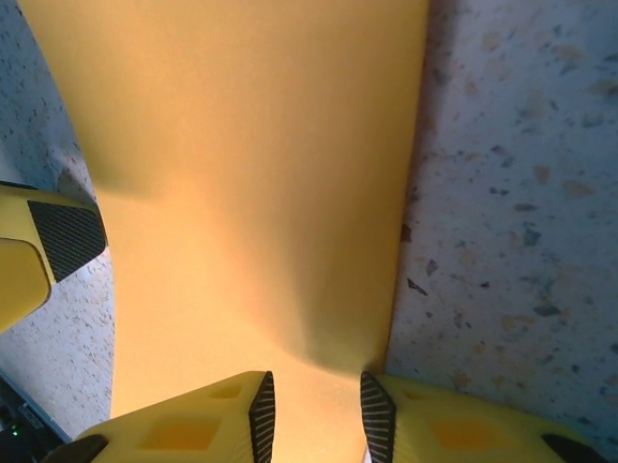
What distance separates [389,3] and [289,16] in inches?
0.69

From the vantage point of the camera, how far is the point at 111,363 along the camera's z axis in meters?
0.195

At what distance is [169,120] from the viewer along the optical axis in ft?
0.317

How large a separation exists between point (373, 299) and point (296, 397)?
44 mm

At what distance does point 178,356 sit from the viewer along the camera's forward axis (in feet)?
0.470

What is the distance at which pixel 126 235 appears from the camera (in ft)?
0.433

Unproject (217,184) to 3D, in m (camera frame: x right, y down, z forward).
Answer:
(-0.020, -0.010, 0.095)

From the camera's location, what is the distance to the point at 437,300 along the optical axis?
73 mm

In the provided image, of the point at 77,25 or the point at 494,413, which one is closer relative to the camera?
the point at 494,413

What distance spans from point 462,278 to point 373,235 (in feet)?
0.055

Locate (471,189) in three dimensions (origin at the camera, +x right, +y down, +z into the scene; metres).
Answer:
(0.024, -0.006, 0.062)

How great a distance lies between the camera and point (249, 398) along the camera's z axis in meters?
0.075

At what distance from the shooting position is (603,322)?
0.187ft

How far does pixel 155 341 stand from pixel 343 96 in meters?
0.118

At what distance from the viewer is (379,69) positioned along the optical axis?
62 mm

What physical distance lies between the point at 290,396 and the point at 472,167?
77 millimetres

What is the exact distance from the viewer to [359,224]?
75 mm

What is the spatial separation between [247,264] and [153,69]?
0.048 m

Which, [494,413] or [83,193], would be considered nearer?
[494,413]

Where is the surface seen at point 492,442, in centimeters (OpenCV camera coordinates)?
(2.8, 3.2, 6.3)

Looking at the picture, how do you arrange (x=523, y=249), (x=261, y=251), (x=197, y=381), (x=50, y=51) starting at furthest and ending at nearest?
1. (x=197, y=381)
2. (x=50, y=51)
3. (x=261, y=251)
4. (x=523, y=249)

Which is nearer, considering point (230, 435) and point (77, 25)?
point (230, 435)

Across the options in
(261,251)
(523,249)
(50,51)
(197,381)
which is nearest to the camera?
(523,249)
